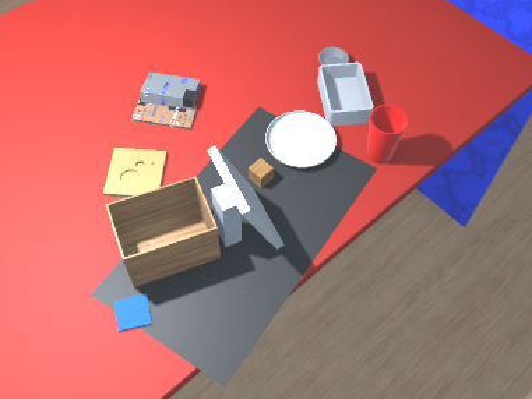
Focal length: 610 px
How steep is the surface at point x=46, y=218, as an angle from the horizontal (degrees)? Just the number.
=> 0
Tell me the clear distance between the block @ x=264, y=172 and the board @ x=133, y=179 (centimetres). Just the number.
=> 17.5
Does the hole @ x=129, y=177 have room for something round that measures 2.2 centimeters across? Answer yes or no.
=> Yes.
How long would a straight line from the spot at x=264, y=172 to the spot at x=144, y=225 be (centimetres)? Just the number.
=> 25.7
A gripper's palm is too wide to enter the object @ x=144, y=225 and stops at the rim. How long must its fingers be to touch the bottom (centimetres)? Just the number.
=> 10.9
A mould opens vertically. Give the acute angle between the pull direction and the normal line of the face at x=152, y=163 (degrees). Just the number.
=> 0
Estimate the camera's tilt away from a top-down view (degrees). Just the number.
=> 32
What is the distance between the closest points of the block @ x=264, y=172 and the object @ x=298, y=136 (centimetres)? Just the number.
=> 3.0
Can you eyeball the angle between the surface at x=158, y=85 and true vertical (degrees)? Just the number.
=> 82
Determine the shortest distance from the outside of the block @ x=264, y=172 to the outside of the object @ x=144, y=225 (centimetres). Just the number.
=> 12.0
